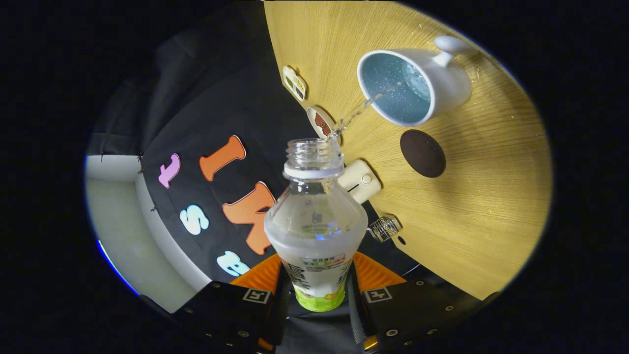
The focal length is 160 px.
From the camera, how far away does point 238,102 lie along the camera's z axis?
27.03 inches

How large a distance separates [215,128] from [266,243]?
75.0cm

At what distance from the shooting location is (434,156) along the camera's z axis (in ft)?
0.654

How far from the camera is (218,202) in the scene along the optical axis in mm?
718

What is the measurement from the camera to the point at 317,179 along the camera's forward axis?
0.081m

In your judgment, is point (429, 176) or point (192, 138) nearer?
point (429, 176)

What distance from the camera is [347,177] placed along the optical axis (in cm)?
43.6

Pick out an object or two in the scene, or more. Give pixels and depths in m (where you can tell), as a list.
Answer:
- bottle (315, 231): 0.078 m
- cup (417, 85)

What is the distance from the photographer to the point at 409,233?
1.494ft

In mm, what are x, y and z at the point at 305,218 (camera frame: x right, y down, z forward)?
(-7, 20, 81)

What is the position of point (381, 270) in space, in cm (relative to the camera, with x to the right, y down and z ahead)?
(4.7, 7.6, 9.9)

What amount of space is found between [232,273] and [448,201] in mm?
1128

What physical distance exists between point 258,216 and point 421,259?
759 mm

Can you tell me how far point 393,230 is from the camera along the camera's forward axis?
47.3 cm

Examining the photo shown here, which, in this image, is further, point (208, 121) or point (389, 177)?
point (208, 121)

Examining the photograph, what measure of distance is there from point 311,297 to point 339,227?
104mm

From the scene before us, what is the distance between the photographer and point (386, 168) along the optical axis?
370 millimetres

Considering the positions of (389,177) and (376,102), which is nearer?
(376,102)
